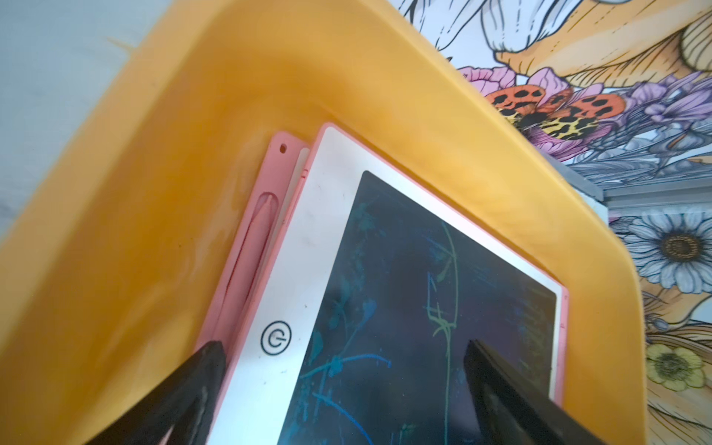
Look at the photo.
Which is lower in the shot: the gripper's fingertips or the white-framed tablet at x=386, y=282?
the gripper's fingertips
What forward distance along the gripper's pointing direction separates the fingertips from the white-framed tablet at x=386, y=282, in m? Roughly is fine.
0.05 m
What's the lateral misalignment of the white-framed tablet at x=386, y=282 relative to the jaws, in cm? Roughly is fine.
2 cm right
